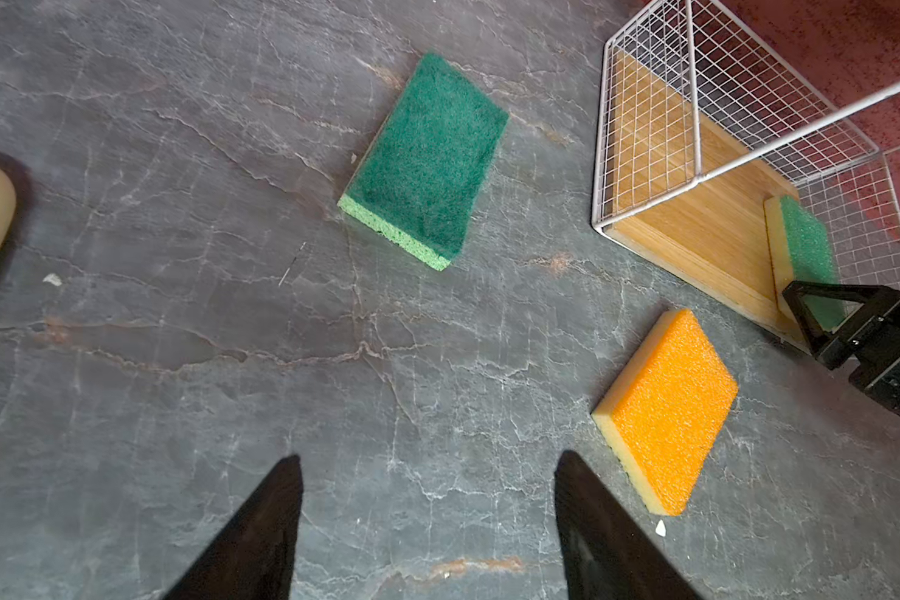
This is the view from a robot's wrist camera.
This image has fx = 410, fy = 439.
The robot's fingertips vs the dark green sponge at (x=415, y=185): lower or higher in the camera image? The robot's fingertips are lower in the camera image.
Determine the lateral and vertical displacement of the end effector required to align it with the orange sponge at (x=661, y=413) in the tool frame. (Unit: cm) In the gripper frame, pointing the fingers straight at the orange sponge at (x=661, y=413) calls for a shift of 15.1 cm to the right and 12.1 cm down.
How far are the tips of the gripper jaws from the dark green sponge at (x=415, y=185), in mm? Around 157 mm to the dark green sponge at (x=415, y=185).
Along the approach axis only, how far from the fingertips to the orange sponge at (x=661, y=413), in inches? It's 4.9 in.
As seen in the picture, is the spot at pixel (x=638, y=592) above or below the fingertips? In the picture, the spot at pixel (x=638, y=592) is below the fingertips.
